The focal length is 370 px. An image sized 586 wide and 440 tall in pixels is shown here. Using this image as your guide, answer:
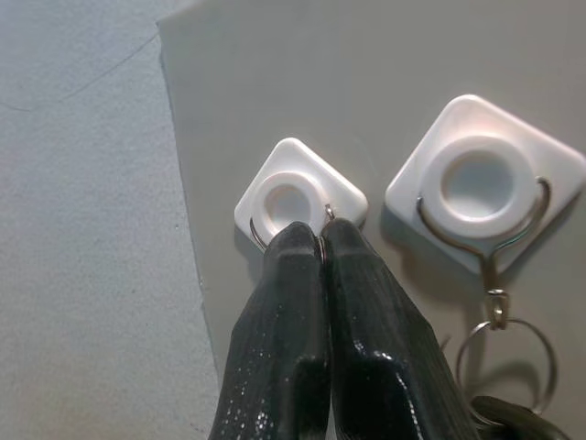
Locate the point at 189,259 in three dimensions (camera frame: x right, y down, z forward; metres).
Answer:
(-0.047, 0.019, 0.166)

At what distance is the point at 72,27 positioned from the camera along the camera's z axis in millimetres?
203

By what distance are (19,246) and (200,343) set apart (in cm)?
15.8

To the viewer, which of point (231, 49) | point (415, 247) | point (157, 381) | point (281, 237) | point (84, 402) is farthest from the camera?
point (84, 402)

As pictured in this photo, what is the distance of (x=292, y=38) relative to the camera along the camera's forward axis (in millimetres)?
131

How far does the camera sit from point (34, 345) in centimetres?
23.8

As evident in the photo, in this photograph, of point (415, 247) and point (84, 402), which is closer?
point (415, 247)

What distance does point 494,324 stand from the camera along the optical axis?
3.90 inches

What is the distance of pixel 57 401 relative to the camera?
22.9 centimetres

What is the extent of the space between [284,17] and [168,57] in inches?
2.51

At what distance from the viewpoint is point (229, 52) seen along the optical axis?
0.482 ft

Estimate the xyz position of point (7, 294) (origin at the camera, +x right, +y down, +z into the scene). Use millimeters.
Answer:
(-194, 52, 249)

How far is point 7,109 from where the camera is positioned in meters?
0.235

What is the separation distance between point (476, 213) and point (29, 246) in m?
0.255

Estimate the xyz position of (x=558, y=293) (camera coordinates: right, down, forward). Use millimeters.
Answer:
(68, 19, 93)

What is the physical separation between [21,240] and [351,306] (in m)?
0.254

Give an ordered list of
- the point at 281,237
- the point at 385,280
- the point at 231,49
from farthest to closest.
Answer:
the point at 231,49 > the point at 281,237 > the point at 385,280

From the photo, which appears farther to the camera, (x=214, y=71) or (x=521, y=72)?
(x=214, y=71)

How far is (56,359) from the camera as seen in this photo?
22.6 centimetres

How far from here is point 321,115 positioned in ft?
0.410

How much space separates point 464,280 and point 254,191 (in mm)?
75

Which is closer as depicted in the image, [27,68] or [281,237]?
[281,237]
